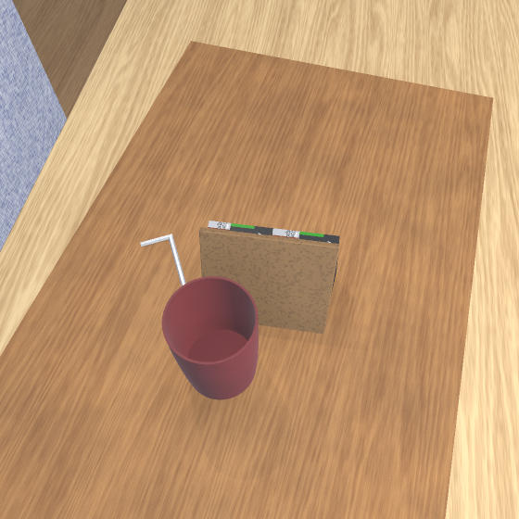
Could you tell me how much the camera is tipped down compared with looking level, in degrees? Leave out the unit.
59
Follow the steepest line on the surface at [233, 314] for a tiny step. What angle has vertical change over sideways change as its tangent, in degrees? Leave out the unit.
88
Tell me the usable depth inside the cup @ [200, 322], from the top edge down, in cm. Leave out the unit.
7.4
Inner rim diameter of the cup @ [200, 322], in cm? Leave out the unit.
5.4
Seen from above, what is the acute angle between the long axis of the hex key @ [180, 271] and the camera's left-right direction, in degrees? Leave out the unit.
72
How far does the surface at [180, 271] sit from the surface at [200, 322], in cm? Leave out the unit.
6.5
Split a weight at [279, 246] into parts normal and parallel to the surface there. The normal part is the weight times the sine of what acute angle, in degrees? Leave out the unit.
19
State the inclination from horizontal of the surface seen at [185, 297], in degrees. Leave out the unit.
90
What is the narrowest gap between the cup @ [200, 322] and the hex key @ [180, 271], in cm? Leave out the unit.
2.4
